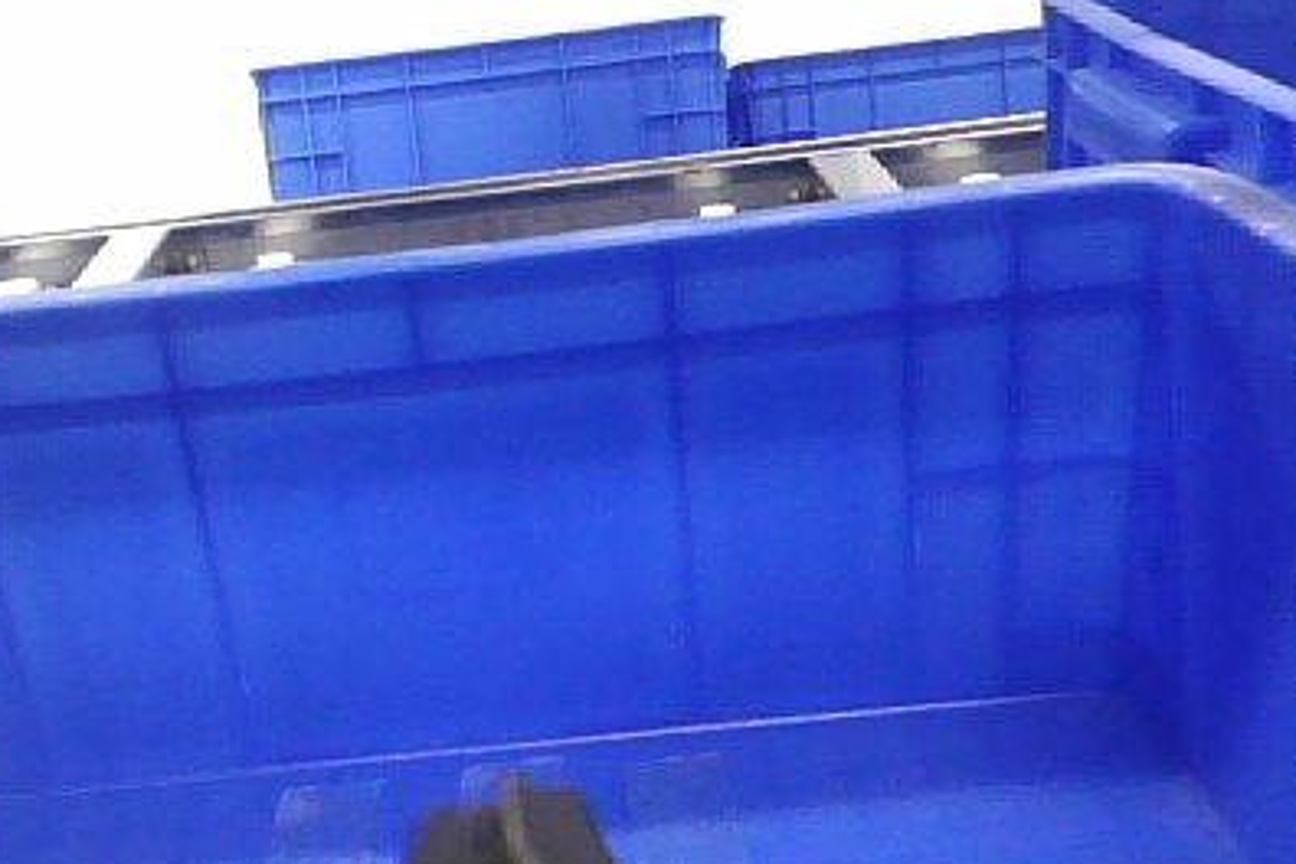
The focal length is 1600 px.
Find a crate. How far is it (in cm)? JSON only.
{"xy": [616, 93], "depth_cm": 130.6}
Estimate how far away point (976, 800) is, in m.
0.435
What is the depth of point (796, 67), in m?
1.537
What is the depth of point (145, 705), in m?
0.474
